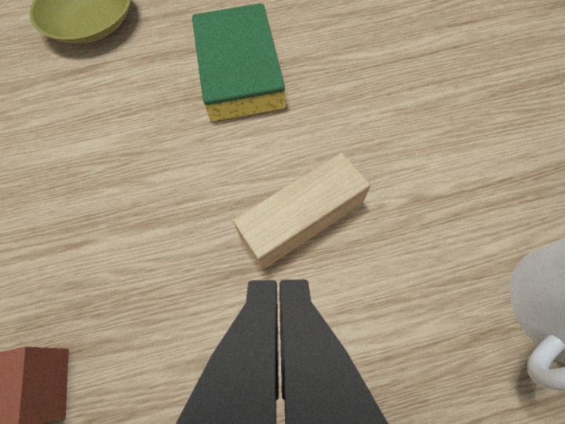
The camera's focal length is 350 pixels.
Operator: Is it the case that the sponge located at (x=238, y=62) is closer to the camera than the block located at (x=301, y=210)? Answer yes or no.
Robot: no
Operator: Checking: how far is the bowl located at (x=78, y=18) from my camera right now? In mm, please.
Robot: 362 mm
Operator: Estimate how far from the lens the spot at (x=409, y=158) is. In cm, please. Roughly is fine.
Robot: 29 cm
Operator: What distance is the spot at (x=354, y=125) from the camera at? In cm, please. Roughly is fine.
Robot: 30 cm
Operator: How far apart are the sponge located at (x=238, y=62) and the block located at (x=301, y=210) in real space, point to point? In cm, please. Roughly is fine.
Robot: 15 cm
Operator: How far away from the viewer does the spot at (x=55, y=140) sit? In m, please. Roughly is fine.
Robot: 0.31 m
